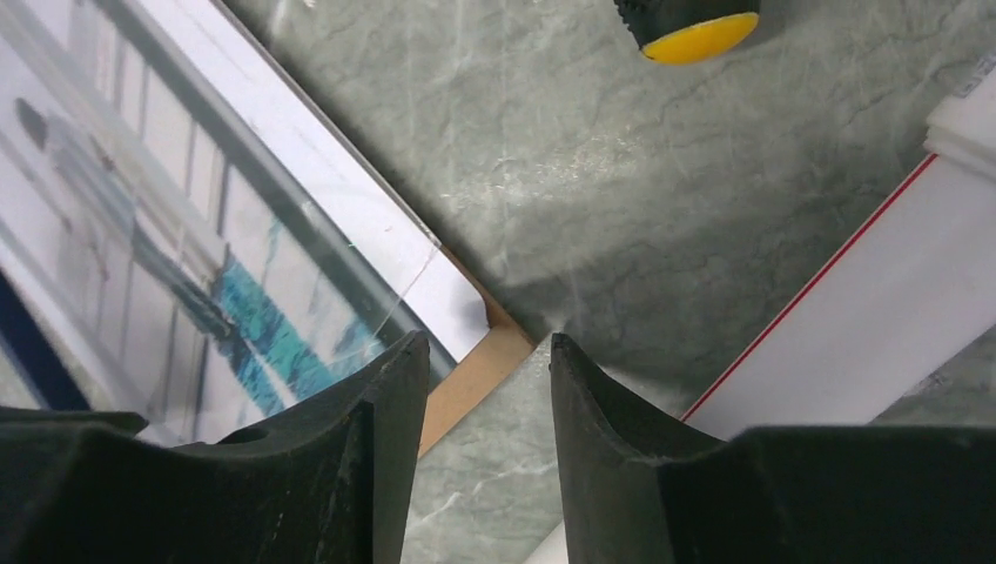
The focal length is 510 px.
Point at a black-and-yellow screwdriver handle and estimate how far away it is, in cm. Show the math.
Position in the image: (686, 29)
Opposite edges: (631, 32), (751, 32)
Size in the image = 751 - 631 = 120 px
Real size: about 2.1 cm
Distance from the camera = focal length * real size / size in the image = 510 * 2.1 / 120 = 8.9 cm
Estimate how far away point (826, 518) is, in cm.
3.0
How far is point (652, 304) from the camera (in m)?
0.135
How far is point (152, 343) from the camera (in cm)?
28.4
